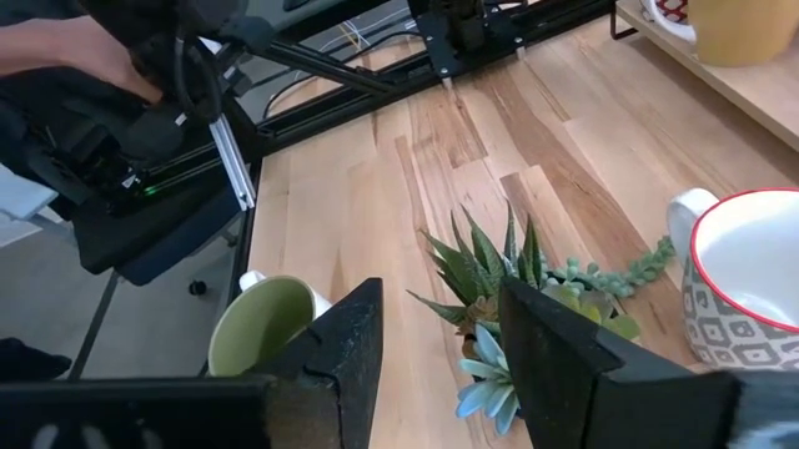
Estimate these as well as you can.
Suppose you skip the plant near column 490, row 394 except when it is farther from the camera than the white mug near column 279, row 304. Do you skip the plant? Answer in JSON.
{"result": "yes"}
Would it be wrong to say the white mug is in the right half of the picture? Answer in JSON.
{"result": "yes"}
Suppose the plant leans over sideways onto the white mug. Which side of the plant should be propped, right or left, camera's view? Answer in JSON.
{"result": "left"}
With fake shallow focus locked on the nearest part of the scene, which of the white mug or the plant would look crisper? Answer in JSON.
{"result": "the plant"}
